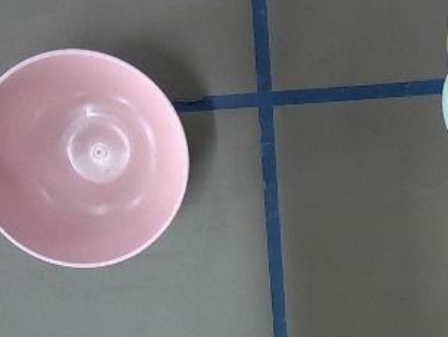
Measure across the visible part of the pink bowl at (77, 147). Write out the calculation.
Physical size ~ 13.3 cm
Opposite edges: (77, 50), (77, 267)
Size in pixels = 267 - 50 = 217 px
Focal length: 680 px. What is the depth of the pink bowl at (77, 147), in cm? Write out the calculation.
Distance from the camera = focal length * physical size / size in pixels = 680 * 13.3 / 217 = 41.7 cm
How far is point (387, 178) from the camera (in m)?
0.480
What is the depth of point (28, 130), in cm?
44.8
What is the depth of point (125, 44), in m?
0.457
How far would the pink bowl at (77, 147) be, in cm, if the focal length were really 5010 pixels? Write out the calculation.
Distance from the camera = focal length * physical size / size in pixels = 5010 * 13.3 / 217 = 307.1 cm
